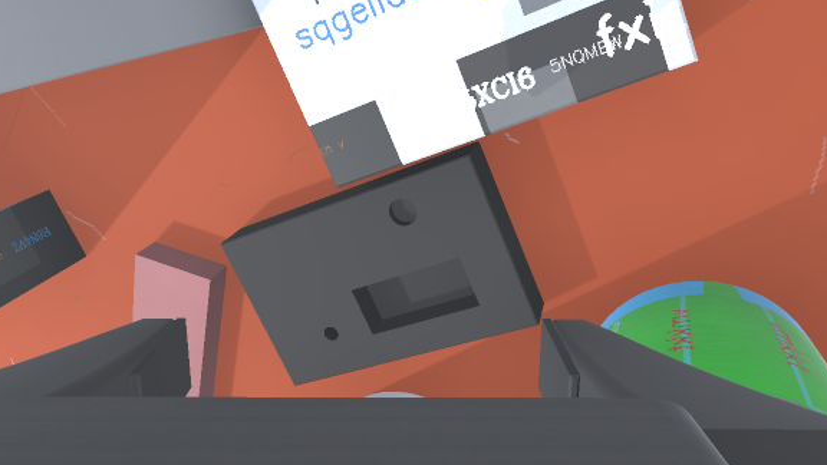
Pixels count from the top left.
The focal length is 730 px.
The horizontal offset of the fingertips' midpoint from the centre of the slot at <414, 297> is 2.0 cm.
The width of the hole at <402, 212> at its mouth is 0.9 cm.
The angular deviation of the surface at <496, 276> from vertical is 90 deg.
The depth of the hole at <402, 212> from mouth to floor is 0.3 cm.
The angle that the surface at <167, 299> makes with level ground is 0 deg.
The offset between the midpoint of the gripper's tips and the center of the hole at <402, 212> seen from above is 1.4 cm.
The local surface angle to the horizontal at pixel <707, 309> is 86 deg.
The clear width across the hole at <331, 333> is 0.5 cm.
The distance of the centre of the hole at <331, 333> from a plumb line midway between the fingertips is 5.1 cm.
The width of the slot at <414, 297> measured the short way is 1.7 cm.
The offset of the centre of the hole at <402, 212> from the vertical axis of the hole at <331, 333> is 5.3 cm.
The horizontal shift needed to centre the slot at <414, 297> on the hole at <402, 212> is 2.9 cm.
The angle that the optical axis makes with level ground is 63 deg.
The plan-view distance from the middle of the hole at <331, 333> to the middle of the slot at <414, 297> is 3.4 cm.
